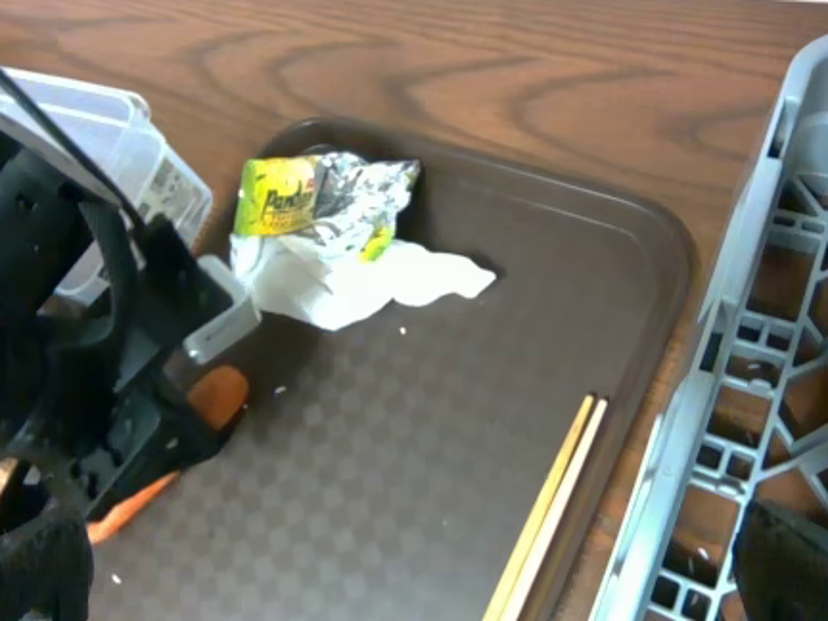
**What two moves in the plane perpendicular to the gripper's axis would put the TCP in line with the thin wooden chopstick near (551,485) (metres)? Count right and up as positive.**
[+0.066, -0.134]

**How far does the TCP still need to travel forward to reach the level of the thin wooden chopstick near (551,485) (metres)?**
0.186

